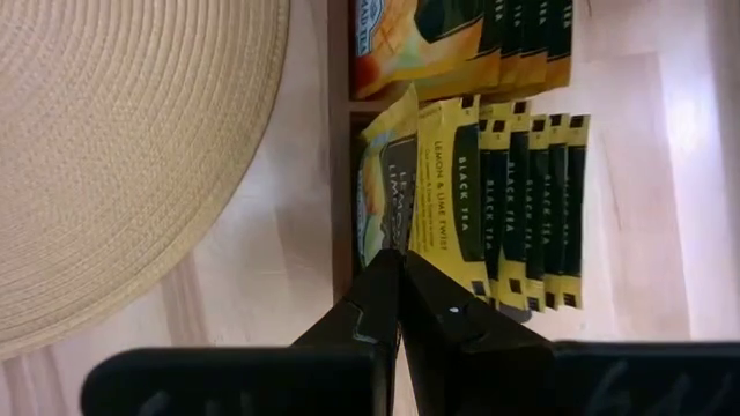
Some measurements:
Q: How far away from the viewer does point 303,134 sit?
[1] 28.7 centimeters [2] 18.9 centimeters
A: 2
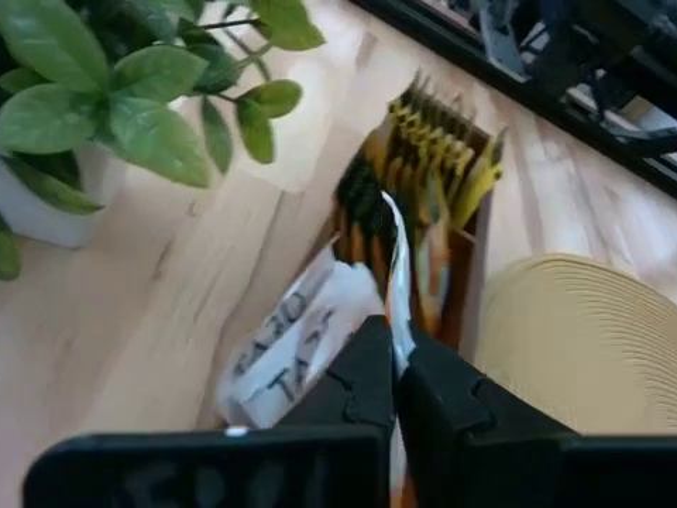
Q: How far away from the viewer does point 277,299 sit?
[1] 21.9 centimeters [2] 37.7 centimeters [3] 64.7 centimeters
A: 1
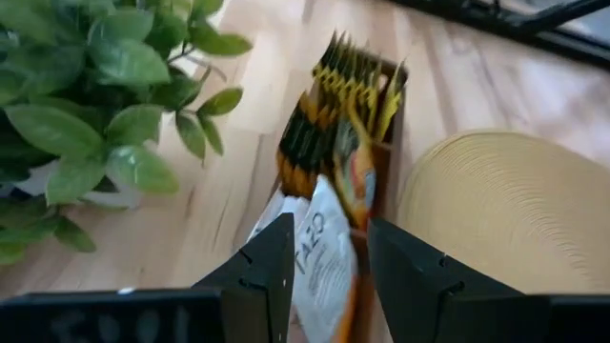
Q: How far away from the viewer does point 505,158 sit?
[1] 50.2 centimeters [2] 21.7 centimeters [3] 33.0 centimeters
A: 3
